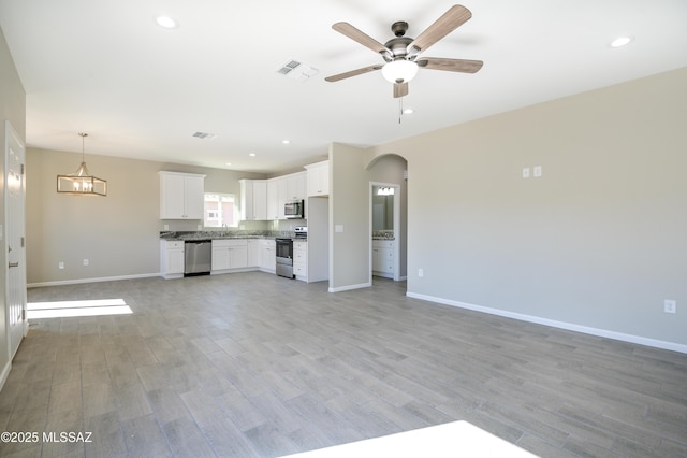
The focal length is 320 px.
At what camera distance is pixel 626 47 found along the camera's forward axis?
8.75ft

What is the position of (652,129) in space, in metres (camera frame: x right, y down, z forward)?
(3.10, -1.00, 3.17)

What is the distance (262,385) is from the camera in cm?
243

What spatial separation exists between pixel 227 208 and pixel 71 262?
3.49m

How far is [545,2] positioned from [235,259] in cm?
756

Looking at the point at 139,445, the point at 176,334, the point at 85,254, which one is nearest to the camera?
the point at 139,445

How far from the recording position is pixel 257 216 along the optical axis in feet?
28.7

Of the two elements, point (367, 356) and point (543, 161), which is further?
point (543, 161)

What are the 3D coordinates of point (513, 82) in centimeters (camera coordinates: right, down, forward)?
(178, -153, 331)

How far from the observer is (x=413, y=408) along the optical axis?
214cm

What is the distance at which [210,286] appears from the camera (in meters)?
6.27

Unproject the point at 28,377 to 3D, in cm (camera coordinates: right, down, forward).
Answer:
(-252, 119, 253)

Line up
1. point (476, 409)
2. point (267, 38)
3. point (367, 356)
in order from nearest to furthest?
point (476, 409) → point (267, 38) → point (367, 356)

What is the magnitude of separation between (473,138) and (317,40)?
2882mm

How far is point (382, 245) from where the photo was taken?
7258 mm

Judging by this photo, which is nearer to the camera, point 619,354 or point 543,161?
point 619,354

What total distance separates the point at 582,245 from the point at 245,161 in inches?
263

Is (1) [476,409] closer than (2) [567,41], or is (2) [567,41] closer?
(1) [476,409]

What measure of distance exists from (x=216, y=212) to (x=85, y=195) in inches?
109

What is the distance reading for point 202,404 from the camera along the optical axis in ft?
7.08

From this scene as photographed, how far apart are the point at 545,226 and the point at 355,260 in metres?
3.23

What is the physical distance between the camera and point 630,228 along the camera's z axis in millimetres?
3303

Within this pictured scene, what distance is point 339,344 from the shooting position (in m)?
3.27
